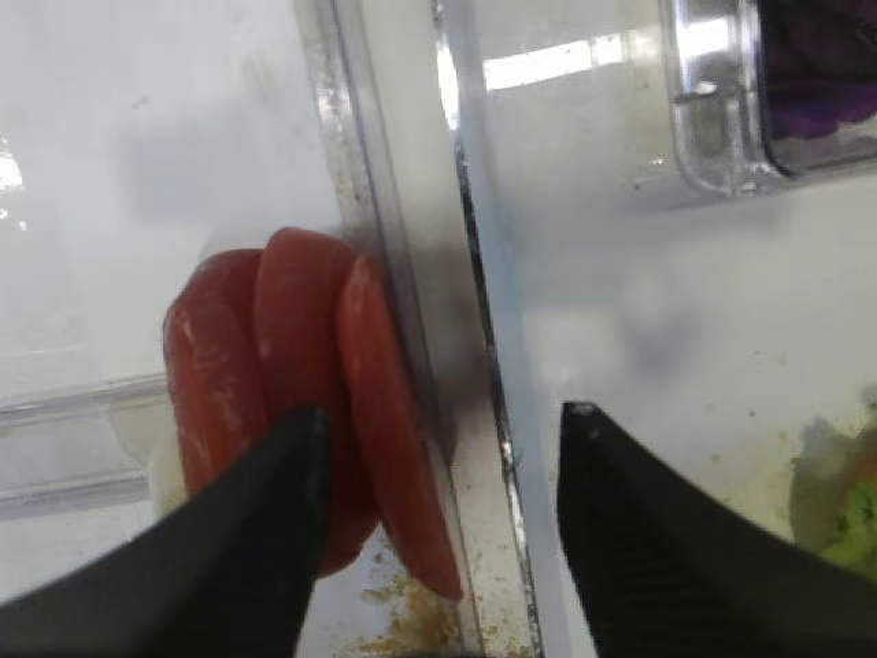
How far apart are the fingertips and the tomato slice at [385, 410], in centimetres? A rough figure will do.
2 cm

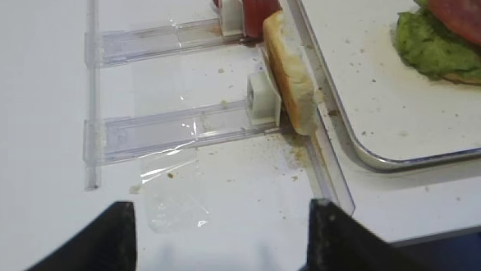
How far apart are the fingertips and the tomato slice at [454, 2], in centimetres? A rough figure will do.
31 cm

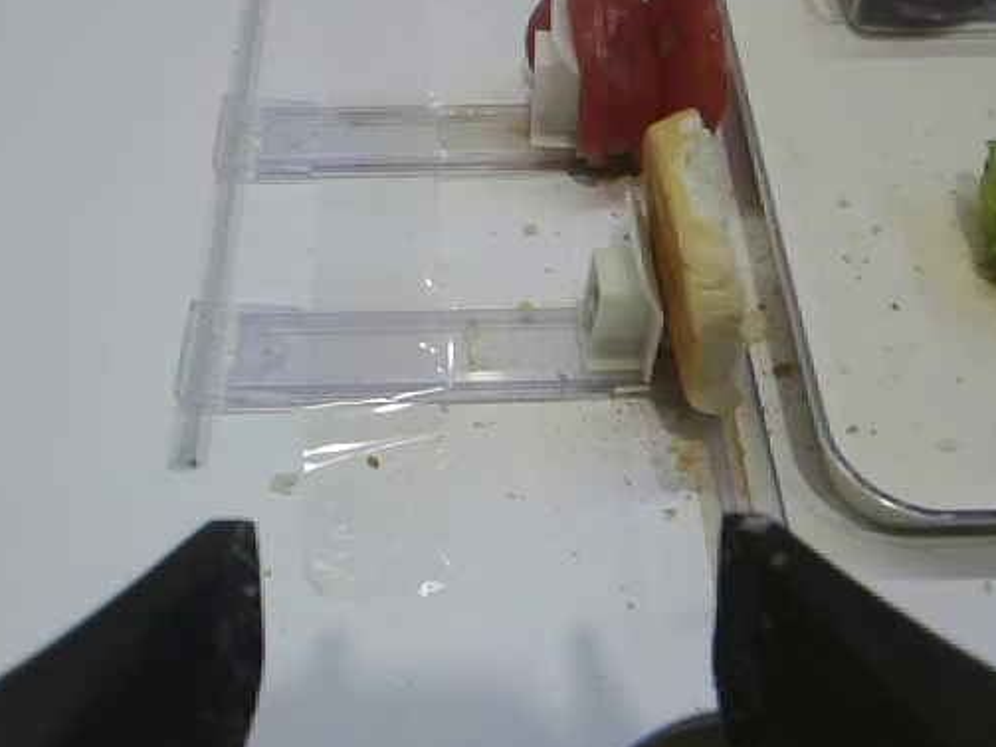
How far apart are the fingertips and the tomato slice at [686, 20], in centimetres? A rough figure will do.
27 cm

